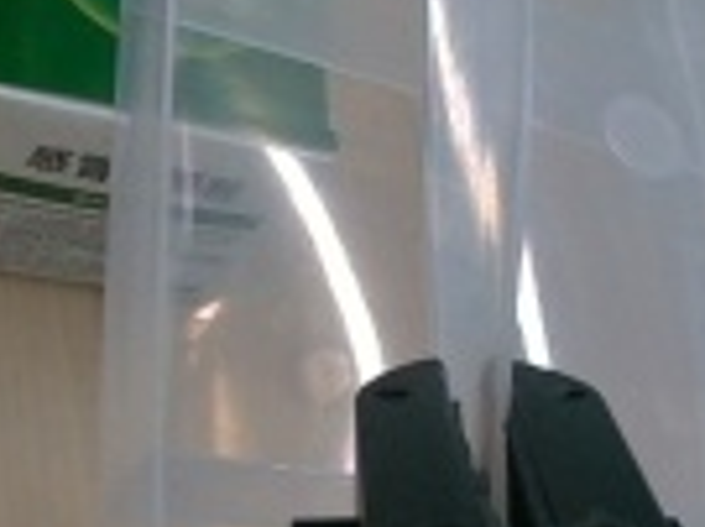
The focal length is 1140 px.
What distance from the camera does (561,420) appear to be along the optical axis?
9.5 cm

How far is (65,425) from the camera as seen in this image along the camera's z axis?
0.910 feet

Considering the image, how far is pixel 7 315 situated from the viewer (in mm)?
282

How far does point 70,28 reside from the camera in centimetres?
23.2

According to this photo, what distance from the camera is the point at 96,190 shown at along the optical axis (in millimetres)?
252

